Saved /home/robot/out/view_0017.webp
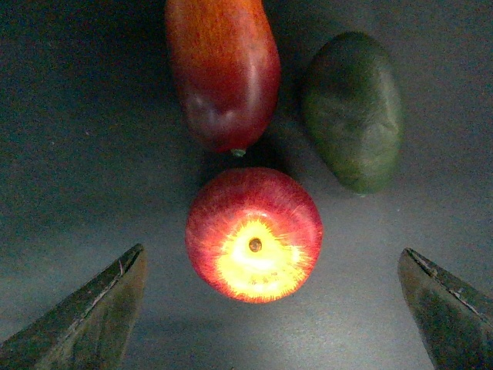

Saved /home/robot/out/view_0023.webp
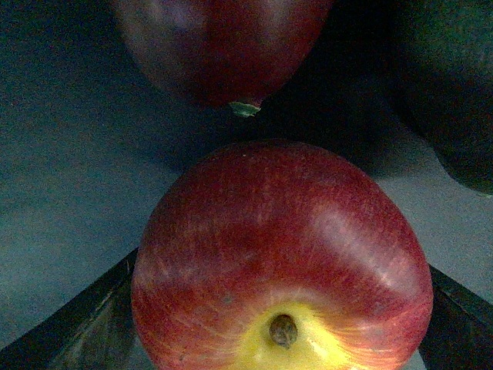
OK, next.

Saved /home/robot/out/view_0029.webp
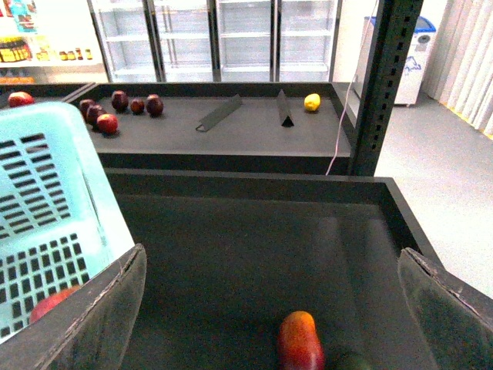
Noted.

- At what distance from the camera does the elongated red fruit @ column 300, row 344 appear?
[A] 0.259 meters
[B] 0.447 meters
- B
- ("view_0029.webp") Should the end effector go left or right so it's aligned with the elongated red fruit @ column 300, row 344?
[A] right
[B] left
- A
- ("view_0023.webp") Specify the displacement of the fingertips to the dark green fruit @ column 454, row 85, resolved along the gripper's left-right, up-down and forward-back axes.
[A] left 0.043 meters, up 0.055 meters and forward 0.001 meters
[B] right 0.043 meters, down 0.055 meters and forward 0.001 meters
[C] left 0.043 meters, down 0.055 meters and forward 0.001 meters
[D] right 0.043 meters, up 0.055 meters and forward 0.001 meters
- D
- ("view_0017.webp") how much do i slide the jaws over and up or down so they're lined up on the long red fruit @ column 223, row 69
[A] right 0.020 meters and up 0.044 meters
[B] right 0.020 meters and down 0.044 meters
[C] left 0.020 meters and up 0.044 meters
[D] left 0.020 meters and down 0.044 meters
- C
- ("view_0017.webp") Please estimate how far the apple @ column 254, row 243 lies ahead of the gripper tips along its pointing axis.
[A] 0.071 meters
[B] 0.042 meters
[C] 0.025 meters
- B
